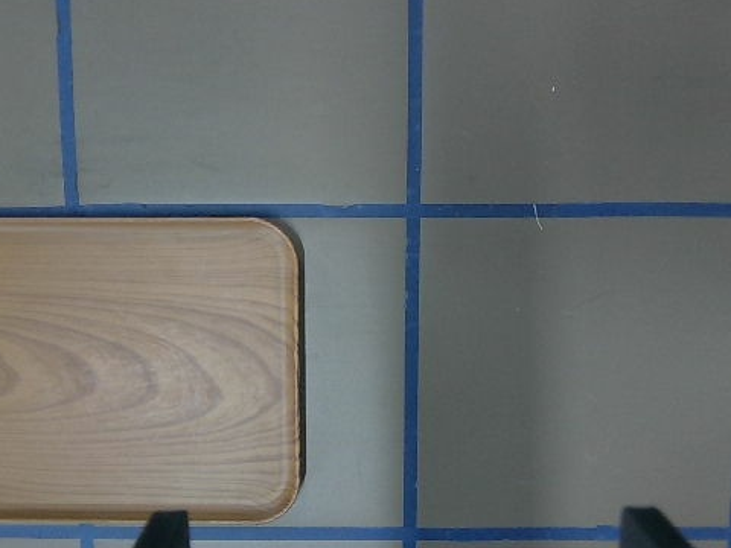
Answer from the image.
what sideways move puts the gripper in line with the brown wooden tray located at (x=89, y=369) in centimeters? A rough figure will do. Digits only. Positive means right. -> -20
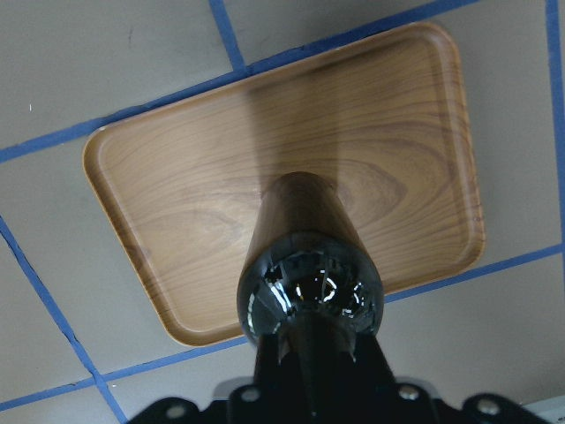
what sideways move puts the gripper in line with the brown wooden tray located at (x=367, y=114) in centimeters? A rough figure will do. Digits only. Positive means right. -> +5
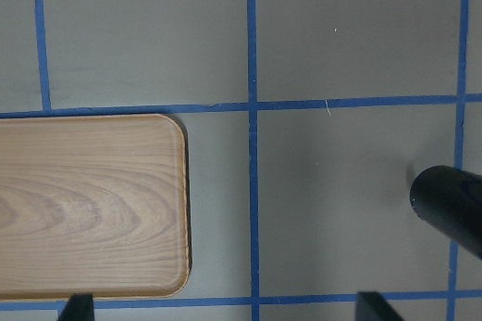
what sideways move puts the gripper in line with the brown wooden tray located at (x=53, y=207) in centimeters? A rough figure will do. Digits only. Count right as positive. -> -18
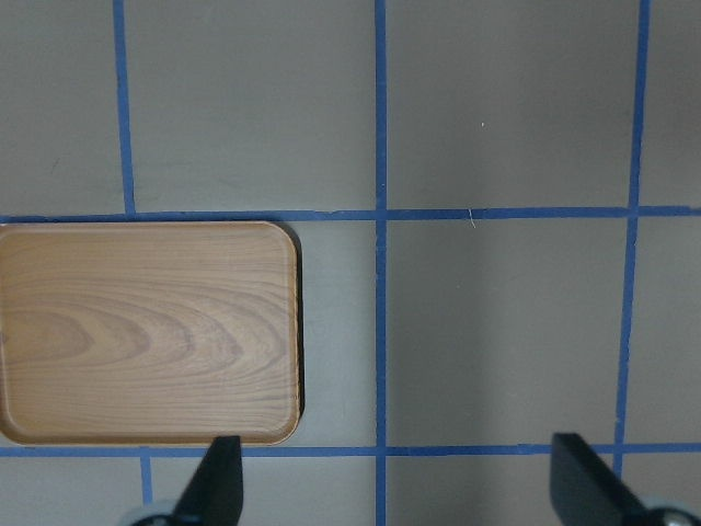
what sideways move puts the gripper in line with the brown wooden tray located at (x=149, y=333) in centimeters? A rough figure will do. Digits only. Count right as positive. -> -22
